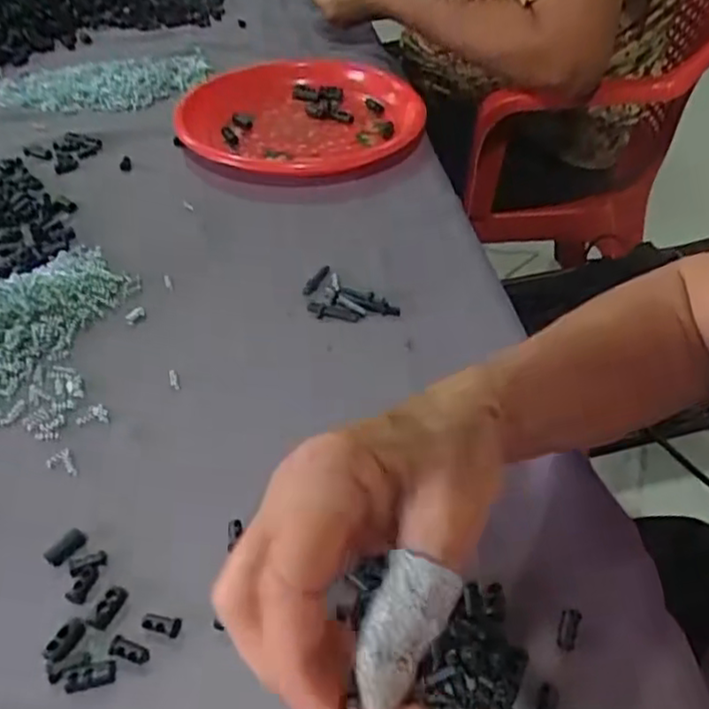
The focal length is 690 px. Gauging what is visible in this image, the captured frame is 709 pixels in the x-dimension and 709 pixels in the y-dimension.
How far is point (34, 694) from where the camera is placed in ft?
0.93

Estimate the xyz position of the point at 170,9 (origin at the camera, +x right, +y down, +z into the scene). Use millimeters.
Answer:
(-231, -432, 858)

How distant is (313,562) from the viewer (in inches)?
8.06

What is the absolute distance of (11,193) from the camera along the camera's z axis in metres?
0.55

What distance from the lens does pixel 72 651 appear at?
0.953 ft

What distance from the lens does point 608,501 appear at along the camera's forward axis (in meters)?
0.33

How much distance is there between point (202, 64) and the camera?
2.431 ft

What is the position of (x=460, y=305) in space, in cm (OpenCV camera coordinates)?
(7.2, -3.4, 46.9)

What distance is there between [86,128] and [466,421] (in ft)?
1.76

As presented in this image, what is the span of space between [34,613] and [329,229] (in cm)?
34.4

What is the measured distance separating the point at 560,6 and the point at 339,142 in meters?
0.24

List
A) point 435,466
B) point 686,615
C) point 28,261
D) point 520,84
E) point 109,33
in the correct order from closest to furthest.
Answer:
point 435,466, point 686,615, point 28,261, point 520,84, point 109,33

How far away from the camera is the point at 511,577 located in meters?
0.31

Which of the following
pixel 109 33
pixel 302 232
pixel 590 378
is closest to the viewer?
pixel 590 378

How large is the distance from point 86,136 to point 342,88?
0.829 ft

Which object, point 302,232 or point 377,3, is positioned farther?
point 377,3

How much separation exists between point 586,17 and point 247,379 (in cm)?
48.7

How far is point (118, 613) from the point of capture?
0.31 metres

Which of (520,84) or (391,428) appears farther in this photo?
(520,84)

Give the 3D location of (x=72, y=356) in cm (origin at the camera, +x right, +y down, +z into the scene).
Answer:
(-18.1, 0.1, 44.0)

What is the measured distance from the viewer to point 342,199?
22.40 inches

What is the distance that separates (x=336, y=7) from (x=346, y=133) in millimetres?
189

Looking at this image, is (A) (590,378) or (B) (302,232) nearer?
(A) (590,378)
